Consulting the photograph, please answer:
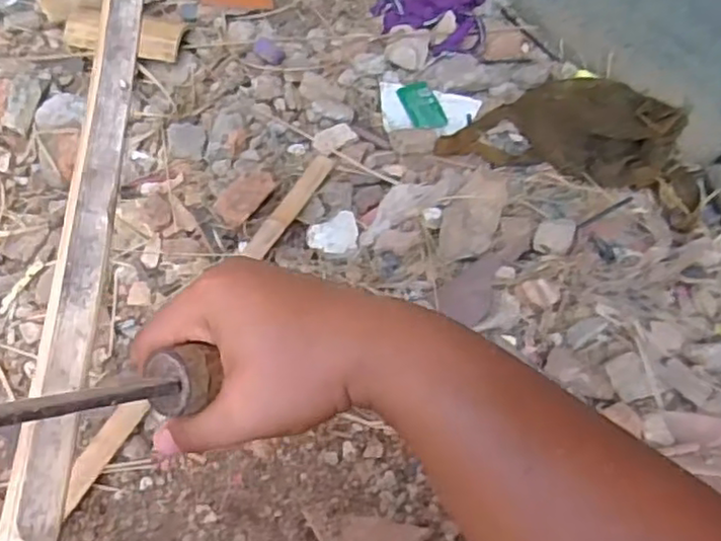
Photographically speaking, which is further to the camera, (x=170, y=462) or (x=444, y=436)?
(x=170, y=462)

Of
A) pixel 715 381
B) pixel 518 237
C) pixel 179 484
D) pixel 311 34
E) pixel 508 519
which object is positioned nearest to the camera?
pixel 508 519

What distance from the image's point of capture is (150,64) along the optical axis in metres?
1.075

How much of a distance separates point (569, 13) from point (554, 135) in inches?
10.56

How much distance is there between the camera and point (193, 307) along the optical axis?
309 millimetres

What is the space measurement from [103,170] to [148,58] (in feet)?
2.702

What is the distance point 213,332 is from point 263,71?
86.6 cm

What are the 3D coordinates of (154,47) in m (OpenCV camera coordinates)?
(-0.338, -0.365, 1.056)

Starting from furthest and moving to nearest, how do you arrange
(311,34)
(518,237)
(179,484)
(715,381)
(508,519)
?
(311,34)
(518,237)
(715,381)
(179,484)
(508,519)

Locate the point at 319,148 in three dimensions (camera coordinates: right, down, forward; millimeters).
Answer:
(-65, -187, 1017)

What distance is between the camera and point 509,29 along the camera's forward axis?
123.4 cm

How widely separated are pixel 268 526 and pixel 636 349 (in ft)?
1.597

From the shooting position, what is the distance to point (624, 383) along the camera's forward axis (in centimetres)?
84.6

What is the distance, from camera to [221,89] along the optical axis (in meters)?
1.091

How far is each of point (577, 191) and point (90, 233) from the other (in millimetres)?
839

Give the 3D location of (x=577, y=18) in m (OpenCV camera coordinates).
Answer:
(0.365, -0.430, 1.164)

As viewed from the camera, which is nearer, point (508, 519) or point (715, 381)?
point (508, 519)

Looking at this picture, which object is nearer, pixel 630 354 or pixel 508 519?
pixel 508 519

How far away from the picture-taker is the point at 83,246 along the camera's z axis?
1.013 ft

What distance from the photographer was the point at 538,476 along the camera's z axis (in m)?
0.273

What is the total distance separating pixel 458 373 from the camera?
29.0 centimetres

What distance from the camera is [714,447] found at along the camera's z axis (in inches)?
31.58

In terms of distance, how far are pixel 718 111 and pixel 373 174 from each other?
1.653 feet
